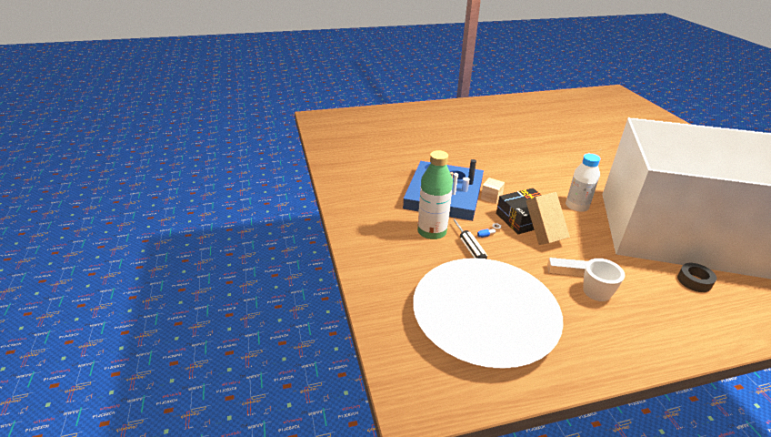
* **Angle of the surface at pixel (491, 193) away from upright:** 1 degree
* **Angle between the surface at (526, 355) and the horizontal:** 25 degrees
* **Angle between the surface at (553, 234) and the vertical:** 43 degrees
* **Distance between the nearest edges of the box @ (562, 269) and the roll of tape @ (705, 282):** 5.7 inches
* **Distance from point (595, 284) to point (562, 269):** 2.8 inches
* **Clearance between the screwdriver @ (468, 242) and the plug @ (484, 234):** 0.6 inches
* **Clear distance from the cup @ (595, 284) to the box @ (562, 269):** 0.3 inches
